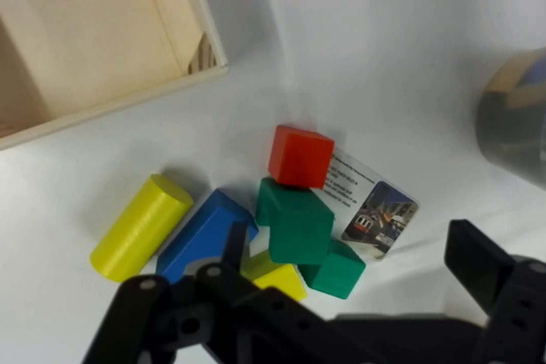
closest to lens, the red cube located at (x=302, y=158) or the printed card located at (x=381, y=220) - the red cube
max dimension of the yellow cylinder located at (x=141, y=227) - 6 centimetres
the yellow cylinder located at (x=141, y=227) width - 3 centimetres
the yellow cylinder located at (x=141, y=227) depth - 20 centimetres
